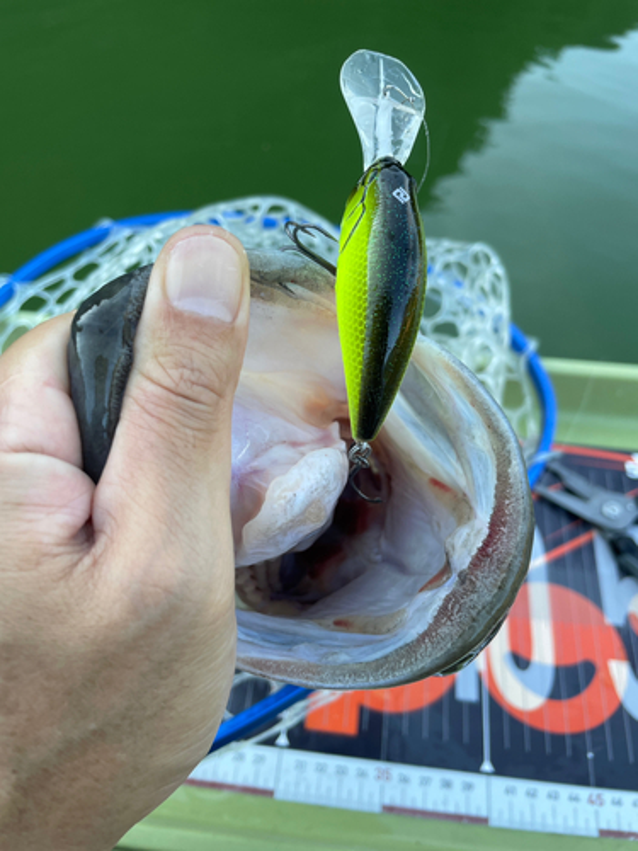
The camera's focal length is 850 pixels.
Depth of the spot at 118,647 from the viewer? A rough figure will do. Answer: 18 cm
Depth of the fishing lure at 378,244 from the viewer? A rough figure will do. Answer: 16 cm
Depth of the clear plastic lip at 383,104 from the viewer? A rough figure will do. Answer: 18 cm
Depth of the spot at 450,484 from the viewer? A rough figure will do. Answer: 24 cm
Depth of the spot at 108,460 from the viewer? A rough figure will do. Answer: 19 cm
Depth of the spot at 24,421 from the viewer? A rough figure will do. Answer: 19 cm
